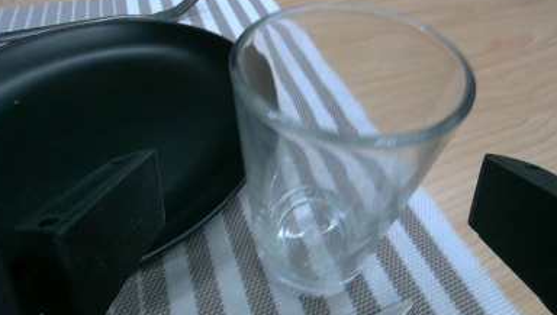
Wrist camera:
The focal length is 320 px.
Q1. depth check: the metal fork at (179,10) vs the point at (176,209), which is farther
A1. metal fork at (179,10)

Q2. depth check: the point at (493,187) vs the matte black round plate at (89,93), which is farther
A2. matte black round plate at (89,93)

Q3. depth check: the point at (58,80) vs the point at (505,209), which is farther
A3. point at (58,80)

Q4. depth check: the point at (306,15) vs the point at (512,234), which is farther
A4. point at (306,15)

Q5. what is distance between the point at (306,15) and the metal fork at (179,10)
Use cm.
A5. 25.0

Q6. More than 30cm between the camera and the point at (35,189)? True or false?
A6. false

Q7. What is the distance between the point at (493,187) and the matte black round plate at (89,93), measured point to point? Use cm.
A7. 24.4

